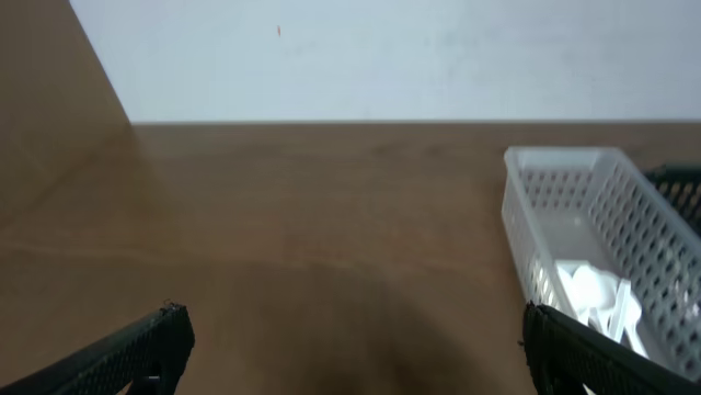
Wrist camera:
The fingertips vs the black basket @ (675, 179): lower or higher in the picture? lower
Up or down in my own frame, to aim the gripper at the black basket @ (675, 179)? down
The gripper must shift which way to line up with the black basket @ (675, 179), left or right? right
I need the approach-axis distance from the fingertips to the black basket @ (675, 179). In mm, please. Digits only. 274
